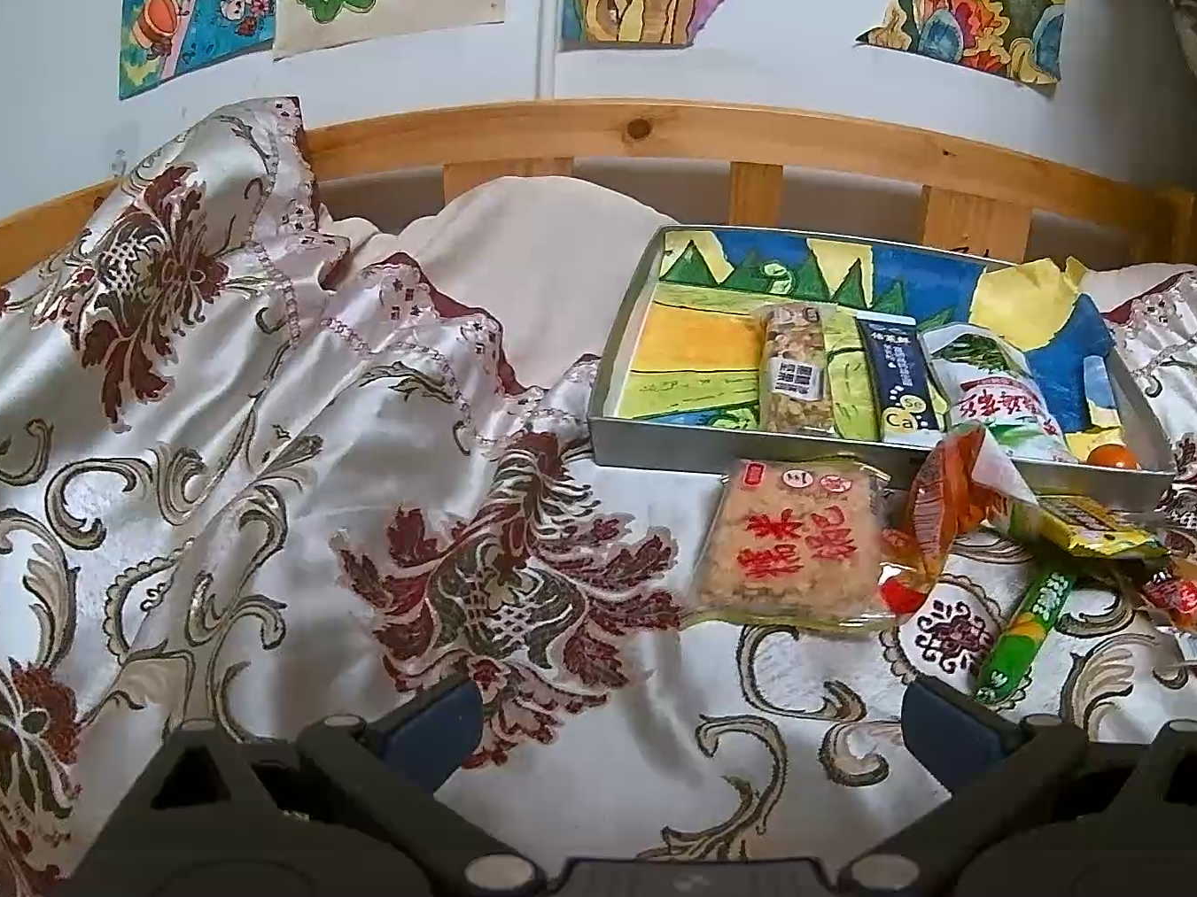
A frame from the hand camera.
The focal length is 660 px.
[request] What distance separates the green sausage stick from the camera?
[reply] 243 millimeters
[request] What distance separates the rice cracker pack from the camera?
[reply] 273 millimeters
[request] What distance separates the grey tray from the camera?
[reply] 351 millimeters
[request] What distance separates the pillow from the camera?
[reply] 462 millimeters
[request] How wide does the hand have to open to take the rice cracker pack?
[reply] 77 millimeters
